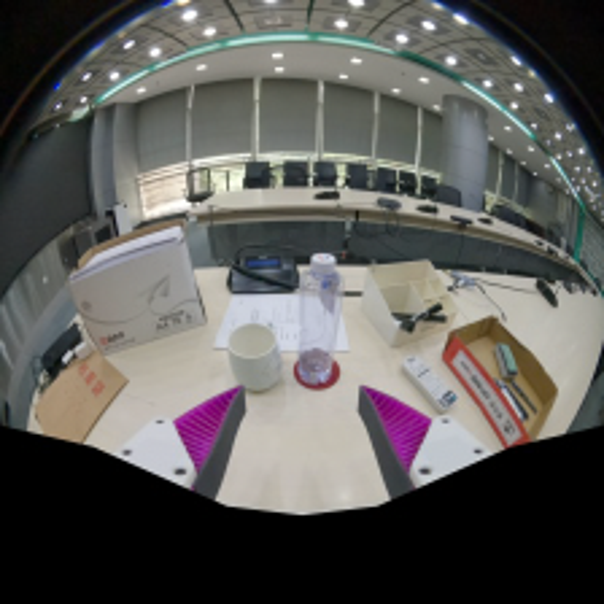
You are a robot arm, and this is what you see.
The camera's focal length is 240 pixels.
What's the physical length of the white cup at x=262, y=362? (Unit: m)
0.113 m

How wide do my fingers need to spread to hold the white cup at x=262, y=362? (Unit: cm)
7.7 cm

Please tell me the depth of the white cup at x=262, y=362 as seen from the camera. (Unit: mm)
354 mm

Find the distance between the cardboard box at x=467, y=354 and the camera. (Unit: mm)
391 mm

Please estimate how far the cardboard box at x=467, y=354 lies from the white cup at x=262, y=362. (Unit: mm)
407 mm

